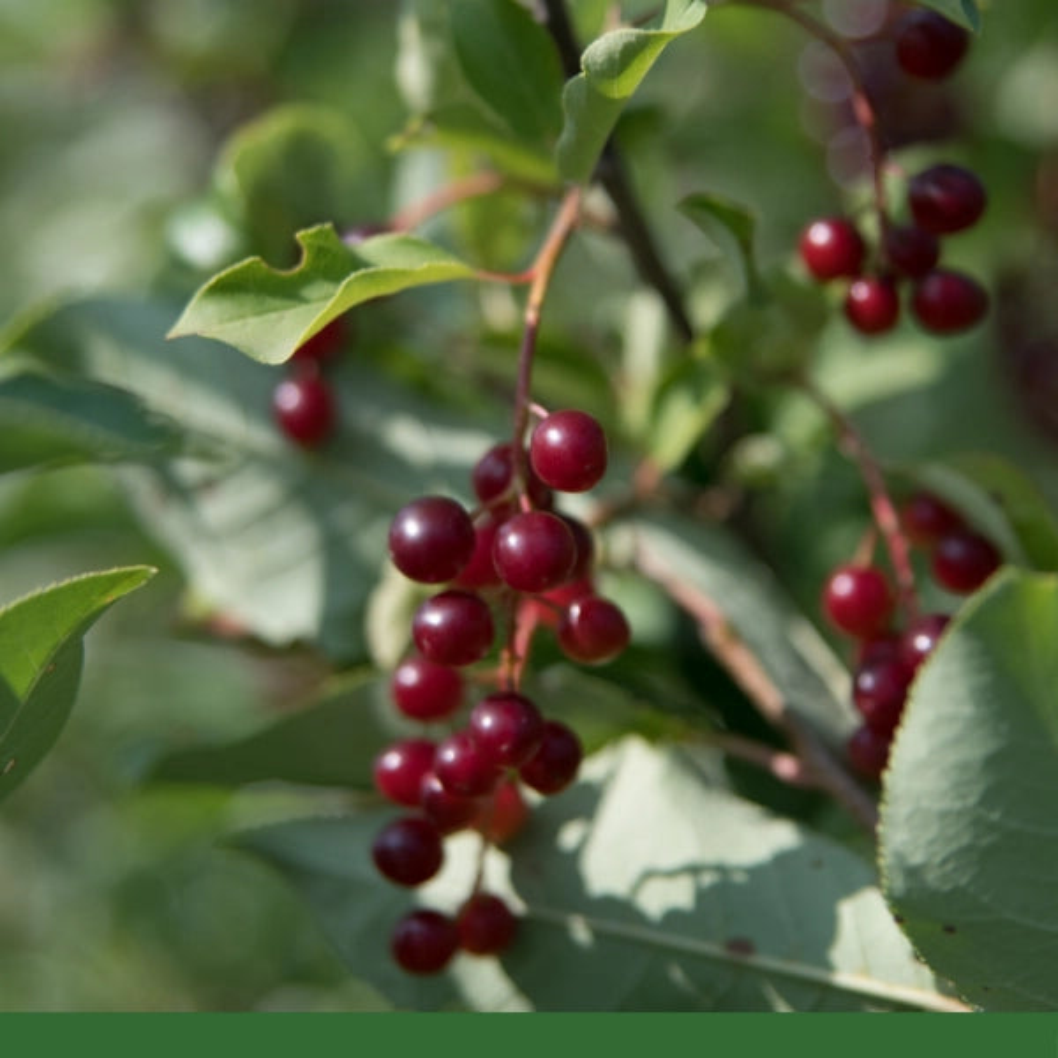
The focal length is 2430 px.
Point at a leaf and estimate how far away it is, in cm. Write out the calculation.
Pixel: (630, 901)
Edges: (238, 843), (900, 933)
Size in pixels = sqrt((900 - 238)**2 + (933 - 843)**2) = 668 px
Physical size ~ 7.4 cm
Distance from the camera = focal length * physical size / size in pixels = 2430 * 7.4 / 668 = 26.9 cm
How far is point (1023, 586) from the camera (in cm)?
21.3
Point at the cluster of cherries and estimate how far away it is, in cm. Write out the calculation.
Pixel: (457, 639)
Edges: (425, 972), (547, 417)
Size in pixels = sqrt((547 - 425)**2 + (972 - 417)**2) = 568 px
Physical size ~ 5.8 cm
Distance from the camera = focal length * physical size / size in pixels = 2430 * 5.8 / 568 = 24.8 cm
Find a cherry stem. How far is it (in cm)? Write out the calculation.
Pixel: (877, 498)
Edges: (806, 379), (917, 612)
Size in pixels = sqrt((917 - 806)**2 + (612 - 379)**2) = 258 px
Physical size ~ 3.0 cm
Distance from the camera = focal length * physical size / size in pixels = 2430 * 3.0 / 258 = 28.3 cm
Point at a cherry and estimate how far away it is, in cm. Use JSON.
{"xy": [431, 538], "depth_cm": 24.1}
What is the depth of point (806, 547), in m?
0.327
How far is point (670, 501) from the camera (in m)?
0.316
